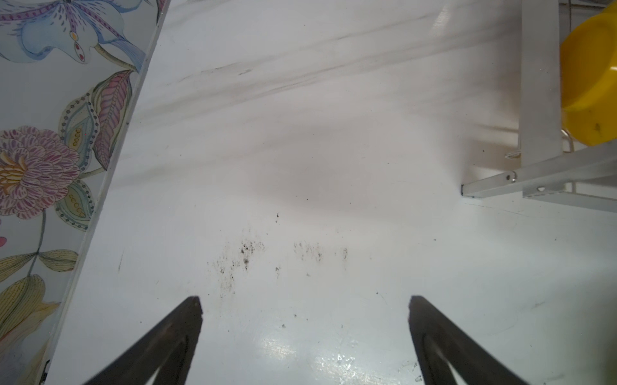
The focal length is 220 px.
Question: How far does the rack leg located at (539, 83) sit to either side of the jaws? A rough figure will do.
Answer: right: 18 cm

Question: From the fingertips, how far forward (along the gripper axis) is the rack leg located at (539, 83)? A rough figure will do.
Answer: 11 cm

